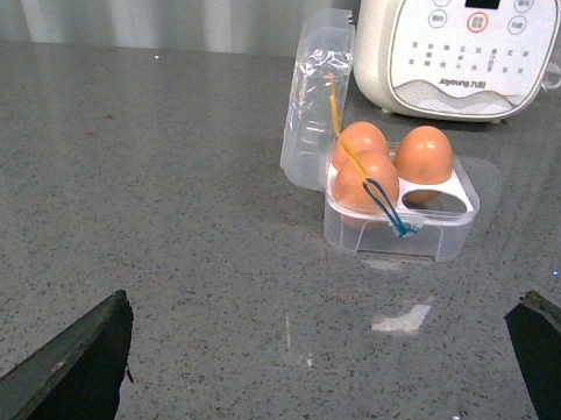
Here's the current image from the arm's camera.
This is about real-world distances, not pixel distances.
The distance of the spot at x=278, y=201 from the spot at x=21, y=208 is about 19.2 cm.
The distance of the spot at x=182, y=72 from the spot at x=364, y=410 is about 55.1 cm.
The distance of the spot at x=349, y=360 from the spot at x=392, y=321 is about 4.0 cm.
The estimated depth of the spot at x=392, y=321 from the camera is 26.4 cm.
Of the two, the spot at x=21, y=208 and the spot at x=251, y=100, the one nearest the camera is the spot at x=21, y=208.
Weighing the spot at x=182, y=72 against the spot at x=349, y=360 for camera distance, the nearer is the spot at x=349, y=360.
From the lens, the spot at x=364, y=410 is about 21.5 cm away.
